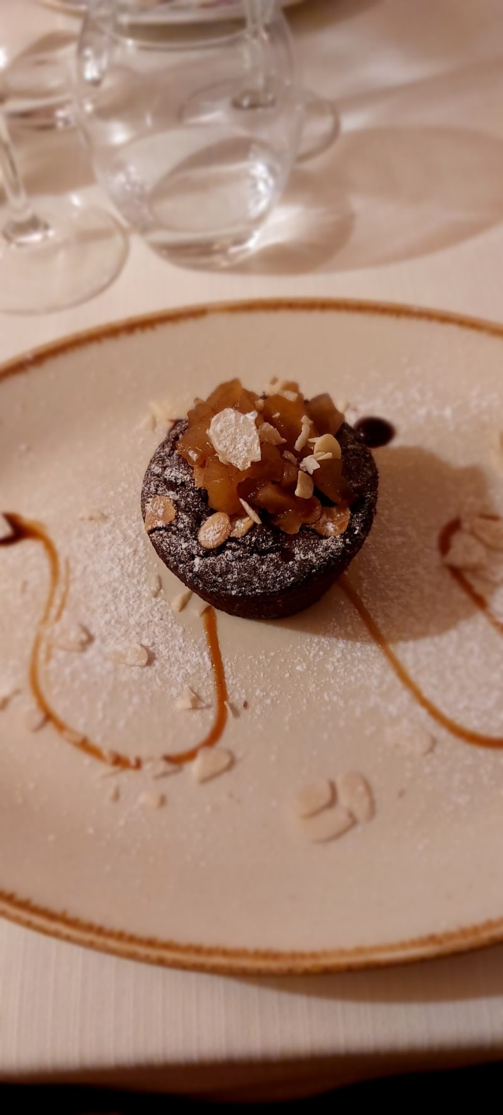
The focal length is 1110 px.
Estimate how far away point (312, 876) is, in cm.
29.6
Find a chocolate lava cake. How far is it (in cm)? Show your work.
Pixel: (260, 499)
Endpoints: (184, 583), (338, 411)
Apparent size = √((338 - 184)² + (583 - 411)²) = 231 px
Actual size ≈ 6.7 cm
Depth = focal length · actual size / apparent size = 1110 · 6.7 / 231 = 32.2 cm
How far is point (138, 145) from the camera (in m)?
0.466
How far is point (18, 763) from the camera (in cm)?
32.0
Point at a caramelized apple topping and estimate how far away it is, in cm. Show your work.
Pixel: (266, 455)
Endpoints: (188, 417), (349, 495)
Apparent size = √((349 - 188)² + (495 - 417)²) = 179 px
Actual size ≈ 5.1 cm
Depth = focal length · actual size / apparent size = 1110 · 5.1 / 179 = 31.6 cm
